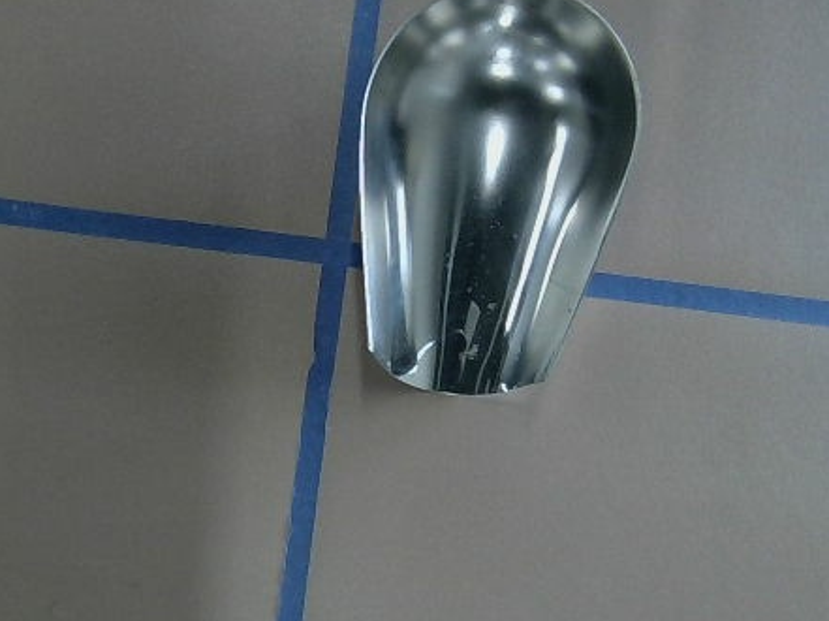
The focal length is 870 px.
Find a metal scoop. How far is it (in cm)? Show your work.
Position in the image: (495, 211)
Edge pixels: (359, 147), (634, 147)
Size in the image = 634 - 359 = 275 px
Actual size ≈ 9.6 cm
Depth = focal length × actual size / size in the image = 870 × 9.6 / 275 = 30.4 cm
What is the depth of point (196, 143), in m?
0.340
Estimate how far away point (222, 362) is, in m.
0.340
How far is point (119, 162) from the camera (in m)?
0.339
